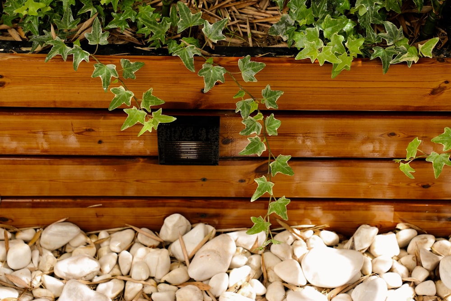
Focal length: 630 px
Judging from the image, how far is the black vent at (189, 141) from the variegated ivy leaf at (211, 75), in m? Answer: Roughly 0.165 meters
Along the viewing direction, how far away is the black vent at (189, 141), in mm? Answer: Roughly 1176 millimeters
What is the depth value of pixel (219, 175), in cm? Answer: Roughly 124.1 centimeters
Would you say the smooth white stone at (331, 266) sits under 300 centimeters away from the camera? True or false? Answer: True
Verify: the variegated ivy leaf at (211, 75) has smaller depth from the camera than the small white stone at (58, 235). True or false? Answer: True
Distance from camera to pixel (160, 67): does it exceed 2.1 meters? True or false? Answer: False
